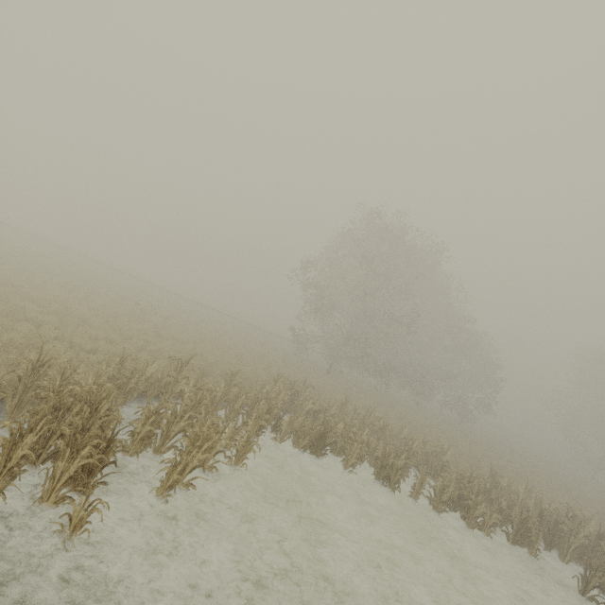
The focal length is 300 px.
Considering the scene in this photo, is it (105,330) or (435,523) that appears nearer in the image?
(435,523)

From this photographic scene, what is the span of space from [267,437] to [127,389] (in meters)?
5.96

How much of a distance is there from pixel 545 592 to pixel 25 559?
15.0 metres

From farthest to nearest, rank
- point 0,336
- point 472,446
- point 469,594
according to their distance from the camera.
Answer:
point 472,446 > point 0,336 > point 469,594

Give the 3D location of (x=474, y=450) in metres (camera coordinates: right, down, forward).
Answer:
(13.67, 11.79, 24.11)

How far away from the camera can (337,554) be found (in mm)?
8047

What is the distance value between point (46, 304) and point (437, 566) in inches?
743

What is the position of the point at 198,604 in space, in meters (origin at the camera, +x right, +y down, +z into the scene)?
(-1.85, 5.35, 5.36)

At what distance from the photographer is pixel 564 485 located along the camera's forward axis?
86.7ft

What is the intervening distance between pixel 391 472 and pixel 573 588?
7.42m

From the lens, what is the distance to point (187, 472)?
721cm

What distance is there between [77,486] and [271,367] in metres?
17.2

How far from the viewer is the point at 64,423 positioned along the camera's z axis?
611 cm

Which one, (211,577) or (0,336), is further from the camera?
(0,336)

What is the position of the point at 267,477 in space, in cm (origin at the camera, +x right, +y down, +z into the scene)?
(-114, 580, 1000)

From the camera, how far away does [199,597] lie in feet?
18.0

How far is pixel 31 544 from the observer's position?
495cm

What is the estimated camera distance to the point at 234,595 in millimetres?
5809

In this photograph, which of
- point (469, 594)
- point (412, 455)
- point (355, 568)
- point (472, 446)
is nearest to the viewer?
point (355, 568)

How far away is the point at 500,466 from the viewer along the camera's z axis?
914 inches

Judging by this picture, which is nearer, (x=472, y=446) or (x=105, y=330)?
(x=105, y=330)
